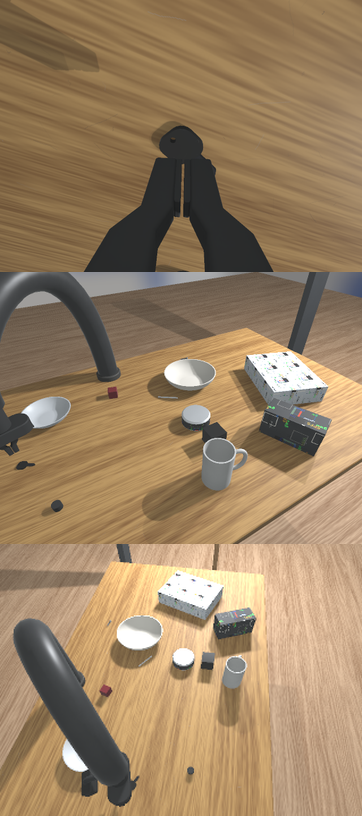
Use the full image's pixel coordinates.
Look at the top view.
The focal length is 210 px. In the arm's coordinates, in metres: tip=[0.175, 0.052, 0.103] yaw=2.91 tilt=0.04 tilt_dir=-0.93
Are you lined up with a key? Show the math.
Key: at (182, 145)
Going straight down, the gripper lands at: (185, 122)
Offset right in the image: about -0.002 m
Offset up in the image: about -0.014 m
Image right, in the arm's axes = (cos(yaw), sin(yaw)) = (cos(2.91), sin(2.91)) = (-0.973, 0.230)
Image up, in the arm's axes = (-sin(yaw), cos(yaw)) = (-0.230, -0.973)
Move = offset right * image right + offset up * image up = -0.002 * (-0.973, 0.230) + (-0.014) * (-0.230, -0.973) = (0.005, 0.013) m
New position = tip + move = (0.175, 0.052) + (0.005, 0.013) = (0.180, 0.065) m
Length of the move = sqrt(0.005^2 + 0.013^2) = 0.014 m
Lined up (within 0.02 m)? 0.014 < 0.02, so yes
